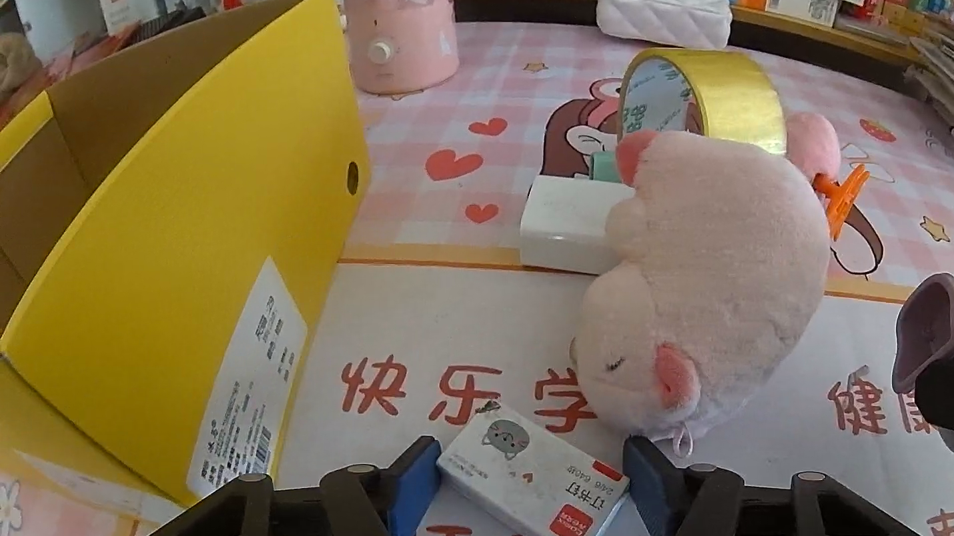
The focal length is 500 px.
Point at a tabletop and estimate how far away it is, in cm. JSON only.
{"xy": [500, 93], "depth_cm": 33.6}
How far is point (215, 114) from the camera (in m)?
0.117
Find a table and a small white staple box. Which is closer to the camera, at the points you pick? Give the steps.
Table: at (767, 460), depth ≈ 16.3 cm
Small white staple box: at (534, 481), depth ≈ 14.3 cm
Comparison: 14.3 < 16.3
Closer: small white staple box
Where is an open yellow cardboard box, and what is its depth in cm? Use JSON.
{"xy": [200, 239], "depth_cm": 11.7}
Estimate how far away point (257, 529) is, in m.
0.070
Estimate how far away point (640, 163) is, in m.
0.157
